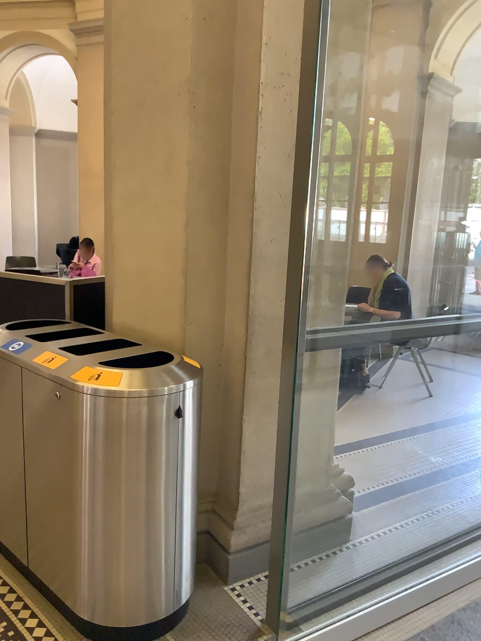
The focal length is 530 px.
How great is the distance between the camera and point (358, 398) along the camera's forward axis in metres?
4.82

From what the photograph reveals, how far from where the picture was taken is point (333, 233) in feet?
7.82

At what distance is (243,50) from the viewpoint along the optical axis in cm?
210

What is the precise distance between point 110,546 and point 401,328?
4.50 ft

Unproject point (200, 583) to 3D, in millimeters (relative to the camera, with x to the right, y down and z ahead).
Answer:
(-176, 1134, 2289)

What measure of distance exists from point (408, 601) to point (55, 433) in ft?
5.09

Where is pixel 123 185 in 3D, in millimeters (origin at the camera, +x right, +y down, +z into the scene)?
(-549, -616, 2471)

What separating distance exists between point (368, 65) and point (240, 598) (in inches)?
91.5

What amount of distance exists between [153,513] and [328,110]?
5.72 ft

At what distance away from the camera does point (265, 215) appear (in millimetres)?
2178

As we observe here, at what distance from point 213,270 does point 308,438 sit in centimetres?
90

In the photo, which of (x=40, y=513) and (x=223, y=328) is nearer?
(x=40, y=513)

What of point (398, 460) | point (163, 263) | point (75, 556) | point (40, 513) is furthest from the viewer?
point (398, 460)

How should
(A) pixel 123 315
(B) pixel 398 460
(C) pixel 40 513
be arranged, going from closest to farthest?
(C) pixel 40 513
(A) pixel 123 315
(B) pixel 398 460

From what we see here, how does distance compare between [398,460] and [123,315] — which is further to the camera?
[398,460]

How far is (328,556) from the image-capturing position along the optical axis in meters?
2.54

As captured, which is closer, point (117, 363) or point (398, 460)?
point (117, 363)

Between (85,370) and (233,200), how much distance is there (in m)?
0.93

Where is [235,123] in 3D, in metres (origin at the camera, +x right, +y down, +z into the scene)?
(-0.02, -0.80, 2.17)

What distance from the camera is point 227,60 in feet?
7.07

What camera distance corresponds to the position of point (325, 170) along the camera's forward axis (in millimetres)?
2309

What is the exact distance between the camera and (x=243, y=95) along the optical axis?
2.12 meters

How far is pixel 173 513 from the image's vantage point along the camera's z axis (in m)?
1.92
